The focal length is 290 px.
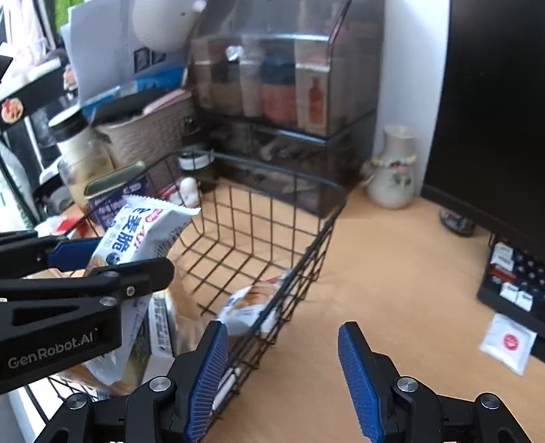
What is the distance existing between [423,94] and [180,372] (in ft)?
1.354

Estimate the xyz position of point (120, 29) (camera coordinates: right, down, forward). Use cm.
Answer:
(-22.2, -29.0, 31.6)

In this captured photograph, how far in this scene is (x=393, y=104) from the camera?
1.223 ft

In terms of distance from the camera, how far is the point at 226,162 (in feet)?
1.473

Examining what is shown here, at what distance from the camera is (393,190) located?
0.377 metres

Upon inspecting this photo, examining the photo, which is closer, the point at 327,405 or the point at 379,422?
the point at 379,422

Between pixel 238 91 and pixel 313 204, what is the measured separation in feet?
0.606

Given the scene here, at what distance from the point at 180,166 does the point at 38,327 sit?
0.394m

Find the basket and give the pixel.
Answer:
(319, 238)

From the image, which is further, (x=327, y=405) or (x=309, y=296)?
(x=309, y=296)

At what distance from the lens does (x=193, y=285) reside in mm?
319

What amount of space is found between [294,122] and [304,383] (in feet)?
0.920

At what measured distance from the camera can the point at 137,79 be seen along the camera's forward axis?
42.8 cm

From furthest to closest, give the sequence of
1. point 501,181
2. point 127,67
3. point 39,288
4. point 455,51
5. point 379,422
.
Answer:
1. point 127,67
2. point 501,181
3. point 455,51
4. point 39,288
5. point 379,422

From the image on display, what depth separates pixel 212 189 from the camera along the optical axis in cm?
46.0

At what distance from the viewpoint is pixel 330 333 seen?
0.856 ft

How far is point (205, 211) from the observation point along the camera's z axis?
1.386 ft

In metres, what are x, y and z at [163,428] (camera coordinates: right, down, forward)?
(-0.029, 0.052, 0.057)
